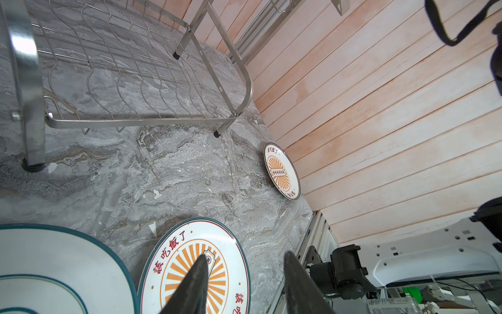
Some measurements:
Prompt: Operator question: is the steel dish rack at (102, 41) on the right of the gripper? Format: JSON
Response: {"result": false}

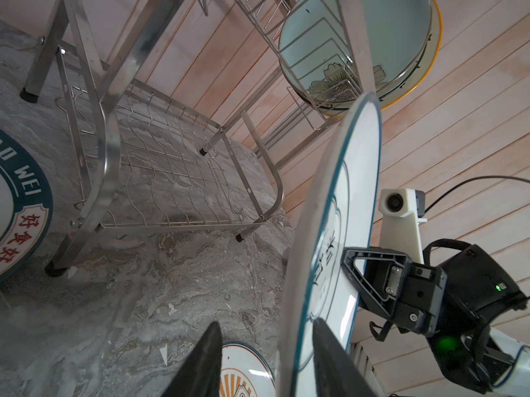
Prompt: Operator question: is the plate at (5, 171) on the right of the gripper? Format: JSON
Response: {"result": false}

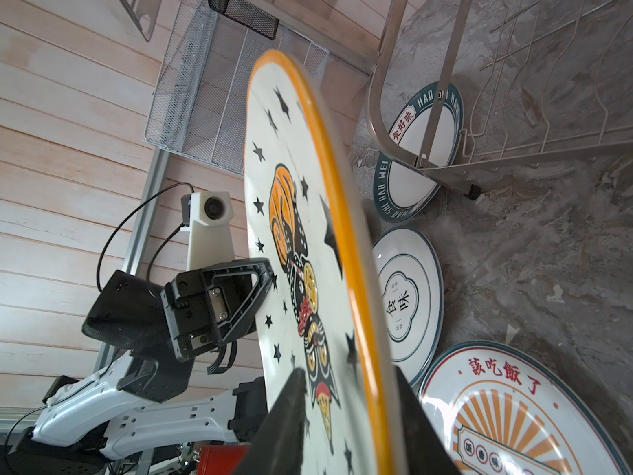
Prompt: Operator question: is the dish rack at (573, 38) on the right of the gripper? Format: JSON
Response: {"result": true}

